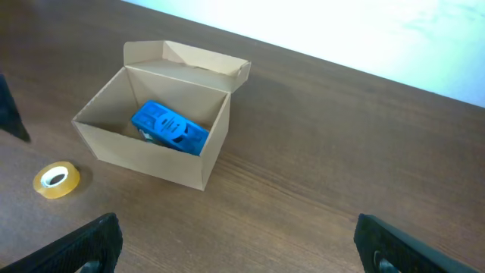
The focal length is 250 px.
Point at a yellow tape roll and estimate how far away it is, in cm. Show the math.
Location: (56, 180)
Edge pixels: (45, 167), (67, 193)
Apparent span = √((67 - 45)² + (193 - 167)²) = 34 px
Physical span ≈ 5.4 cm
Depth = focal length · physical span / apparent span = 250 · 5.4 / 34 = 39.7 cm
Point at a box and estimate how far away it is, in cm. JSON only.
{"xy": [184, 76], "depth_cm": 43.3}
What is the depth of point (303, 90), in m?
0.576
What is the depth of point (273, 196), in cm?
40.5
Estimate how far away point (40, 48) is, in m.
0.586
